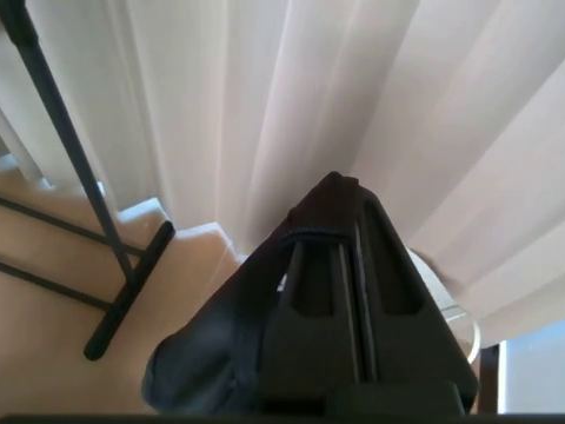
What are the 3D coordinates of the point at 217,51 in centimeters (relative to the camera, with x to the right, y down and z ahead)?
(-11.0, -27.7, 67.1)

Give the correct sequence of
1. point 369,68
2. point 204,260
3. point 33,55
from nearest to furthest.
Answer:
1. point 33,55
2. point 369,68
3. point 204,260

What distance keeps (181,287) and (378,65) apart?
806 mm

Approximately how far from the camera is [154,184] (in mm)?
1121

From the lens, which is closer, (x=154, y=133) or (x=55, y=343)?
(x=154, y=133)

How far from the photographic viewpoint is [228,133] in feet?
2.683

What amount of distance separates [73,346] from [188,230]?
40.8 centimetres

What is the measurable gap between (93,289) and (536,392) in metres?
1.125

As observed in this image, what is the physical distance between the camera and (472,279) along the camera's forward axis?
2.812 ft

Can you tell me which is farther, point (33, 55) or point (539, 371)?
point (539, 371)

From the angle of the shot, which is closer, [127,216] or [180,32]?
[180,32]

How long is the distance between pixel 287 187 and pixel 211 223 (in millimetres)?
397

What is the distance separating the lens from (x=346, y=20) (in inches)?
19.76

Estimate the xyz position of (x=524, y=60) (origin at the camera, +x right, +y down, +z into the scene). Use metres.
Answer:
(0.303, -0.190, 0.454)

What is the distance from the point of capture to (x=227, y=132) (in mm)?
821

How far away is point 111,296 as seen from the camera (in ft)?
3.442

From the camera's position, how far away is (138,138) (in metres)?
0.957

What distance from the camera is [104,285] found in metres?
1.060

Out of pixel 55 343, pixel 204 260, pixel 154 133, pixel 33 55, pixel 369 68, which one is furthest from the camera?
pixel 204 260

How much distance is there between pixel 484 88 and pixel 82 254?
3.453 ft

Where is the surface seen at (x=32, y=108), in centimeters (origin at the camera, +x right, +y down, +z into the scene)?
(-55.9, -23.2, 90.6)

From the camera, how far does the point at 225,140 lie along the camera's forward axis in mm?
855

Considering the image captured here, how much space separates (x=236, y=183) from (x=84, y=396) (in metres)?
0.600
